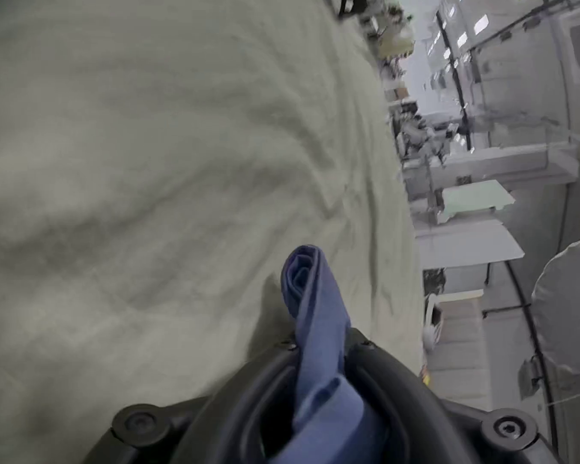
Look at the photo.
Give me the depth of point <440, 134>.
Answer: Roughly 3.21 m from the viewpoint.
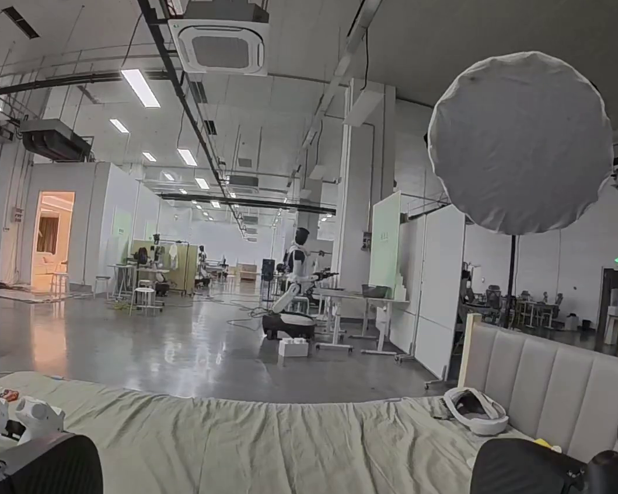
Give me the depth of point <484, 223>.
Answer: Roughly 1.42 m from the viewpoint.
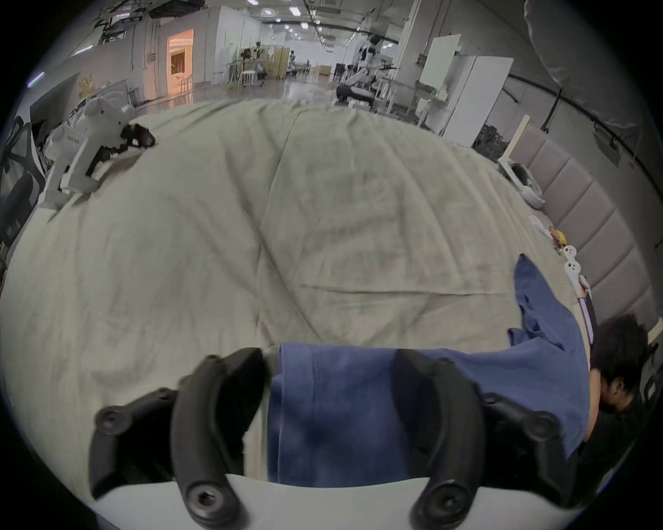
Give me the depth of point <442, 183>.
Answer: Roughly 0.29 m from the viewpoint.
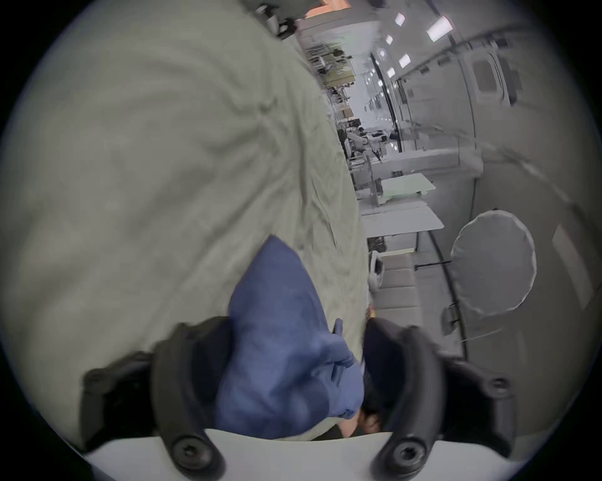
Give me the depth of point <250, 171>.
Answer: Roughly 0.13 m from the viewpoint.
